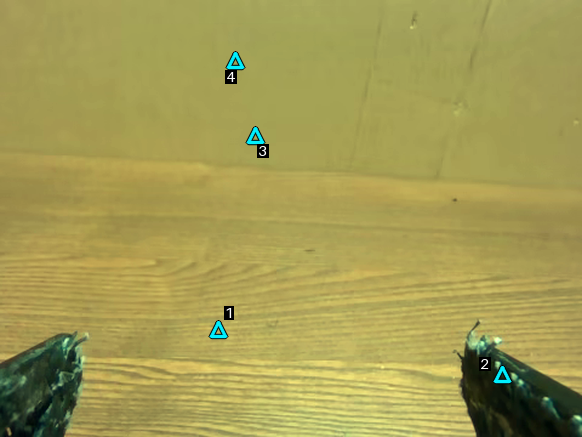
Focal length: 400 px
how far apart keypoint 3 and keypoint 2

roughly 548 millimetres

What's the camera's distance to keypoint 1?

roughly 321 millimetres

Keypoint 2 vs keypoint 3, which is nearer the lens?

keypoint 2

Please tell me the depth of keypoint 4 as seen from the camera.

roughly 543 millimetres

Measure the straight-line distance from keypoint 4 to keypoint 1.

roughly 381 millimetres

